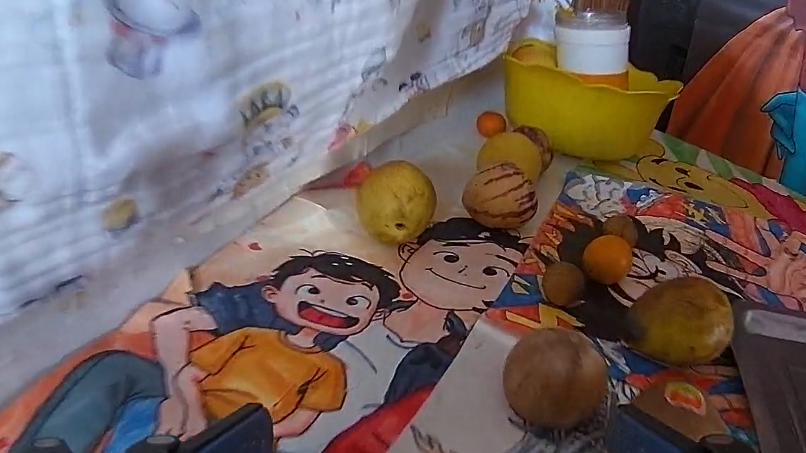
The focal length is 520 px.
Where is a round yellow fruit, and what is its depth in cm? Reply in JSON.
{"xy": [398, 198], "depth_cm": 33.0}
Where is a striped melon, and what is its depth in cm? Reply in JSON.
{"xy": [499, 198], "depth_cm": 37.3}
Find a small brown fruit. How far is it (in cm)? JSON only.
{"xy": [554, 376], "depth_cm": 22.4}
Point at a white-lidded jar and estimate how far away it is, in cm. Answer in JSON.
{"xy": [594, 42], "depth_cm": 48.1}
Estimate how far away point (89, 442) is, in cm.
17.8
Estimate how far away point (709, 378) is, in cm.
28.4
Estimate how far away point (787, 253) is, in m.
0.404
